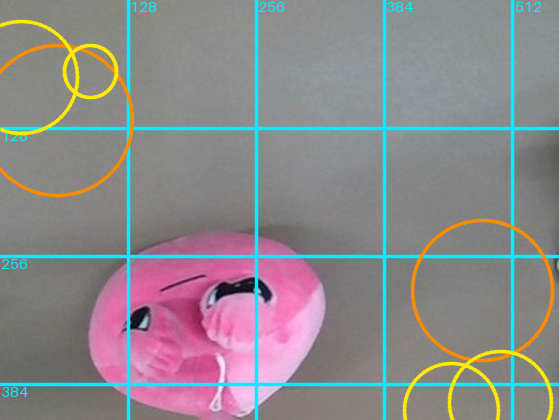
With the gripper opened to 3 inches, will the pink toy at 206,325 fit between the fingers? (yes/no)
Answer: no
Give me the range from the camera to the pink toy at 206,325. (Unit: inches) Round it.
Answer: 15 inches
